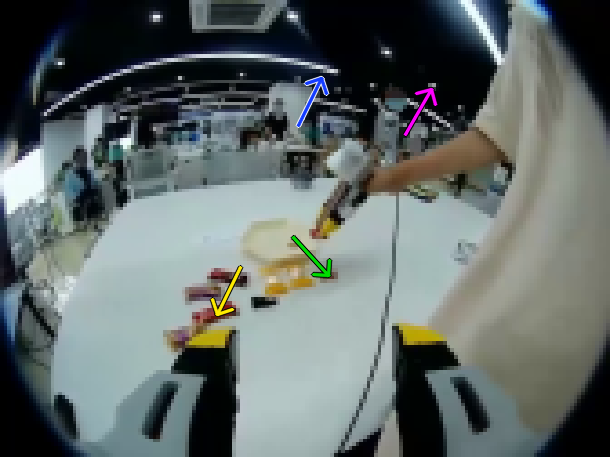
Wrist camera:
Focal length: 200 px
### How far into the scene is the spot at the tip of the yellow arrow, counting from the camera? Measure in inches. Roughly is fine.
13 in

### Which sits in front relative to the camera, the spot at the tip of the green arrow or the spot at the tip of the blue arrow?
The spot at the tip of the green arrow

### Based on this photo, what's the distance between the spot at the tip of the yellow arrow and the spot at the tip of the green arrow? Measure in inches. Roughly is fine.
10 in

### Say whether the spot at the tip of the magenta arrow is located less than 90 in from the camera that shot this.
Nope

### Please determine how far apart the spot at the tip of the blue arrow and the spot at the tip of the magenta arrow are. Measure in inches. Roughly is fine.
110 in

